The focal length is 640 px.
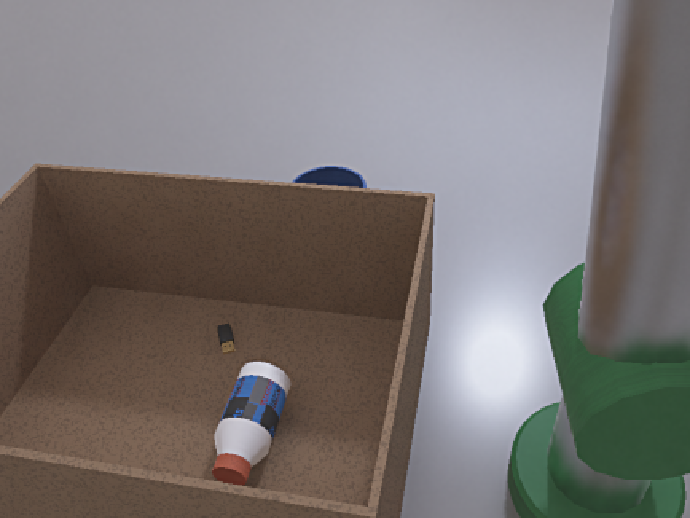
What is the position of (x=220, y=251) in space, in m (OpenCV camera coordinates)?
(-0.130, -0.008, 0.666)

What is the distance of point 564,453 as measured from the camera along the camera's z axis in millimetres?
468

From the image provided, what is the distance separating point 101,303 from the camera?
72.9 cm

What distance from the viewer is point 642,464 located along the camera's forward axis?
400 mm

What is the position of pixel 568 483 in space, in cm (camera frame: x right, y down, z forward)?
(16.9, 17.1, 48.1)

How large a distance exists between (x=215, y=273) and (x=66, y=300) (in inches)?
6.69

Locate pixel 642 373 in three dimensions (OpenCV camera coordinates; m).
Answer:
(0.168, 0.065, 0.358)

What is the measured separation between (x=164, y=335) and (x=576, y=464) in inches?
16.96

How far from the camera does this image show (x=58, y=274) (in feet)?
2.26

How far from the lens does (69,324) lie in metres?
0.71

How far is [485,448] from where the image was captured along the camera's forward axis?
565 mm

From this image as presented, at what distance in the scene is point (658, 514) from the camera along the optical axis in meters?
0.48

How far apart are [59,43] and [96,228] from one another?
79.4 cm

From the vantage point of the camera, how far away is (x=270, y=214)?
61.6 centimetres

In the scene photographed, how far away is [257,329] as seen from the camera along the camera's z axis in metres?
0.68
